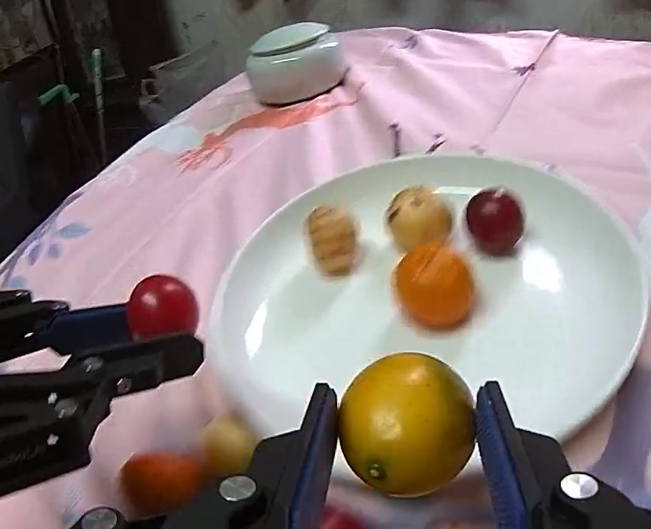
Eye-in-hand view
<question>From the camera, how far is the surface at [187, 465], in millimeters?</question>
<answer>Somewhere near 220 millimeters.</answer>
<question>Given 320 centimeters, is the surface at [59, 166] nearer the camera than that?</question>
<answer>yes</answer>
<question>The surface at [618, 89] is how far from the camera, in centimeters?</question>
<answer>I'd say 44.7 centimeters.</answer>
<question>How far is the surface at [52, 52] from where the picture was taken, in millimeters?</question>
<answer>1718 millimeters.</answer>
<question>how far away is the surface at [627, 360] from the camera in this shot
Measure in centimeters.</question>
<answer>The camera is 18.8 centimeters from the surface at [627, 360].</answer>
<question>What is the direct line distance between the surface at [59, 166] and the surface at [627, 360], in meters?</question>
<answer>I get 2.263 meters.</answer>
